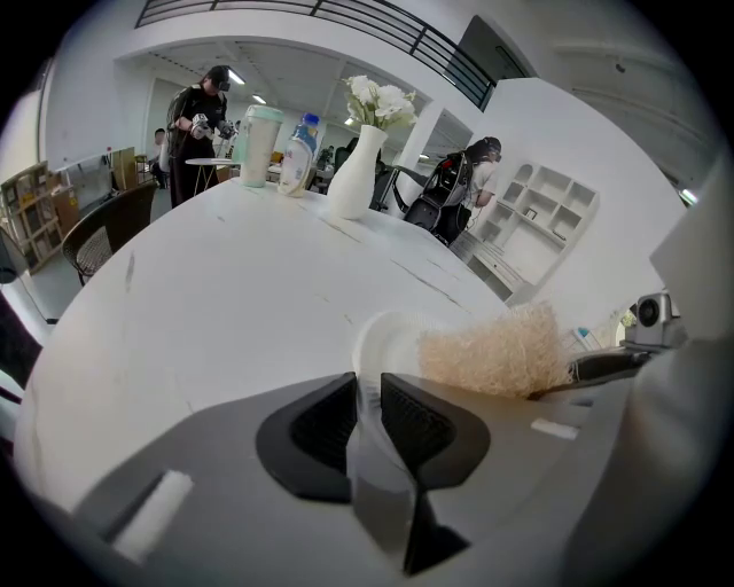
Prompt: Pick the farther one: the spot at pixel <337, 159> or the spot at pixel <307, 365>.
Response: The spot at pixel <337, 159>

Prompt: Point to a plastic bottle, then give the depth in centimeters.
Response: <299, 155>, 31.3 centimeters

